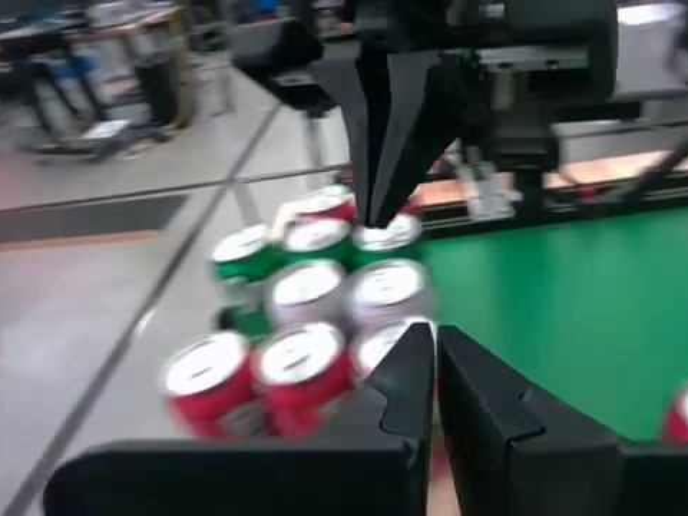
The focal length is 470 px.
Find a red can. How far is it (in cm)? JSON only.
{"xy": [303, 366], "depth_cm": 29.8}
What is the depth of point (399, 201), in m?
0.22
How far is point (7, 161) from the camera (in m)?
3.83
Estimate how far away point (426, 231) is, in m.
0.68
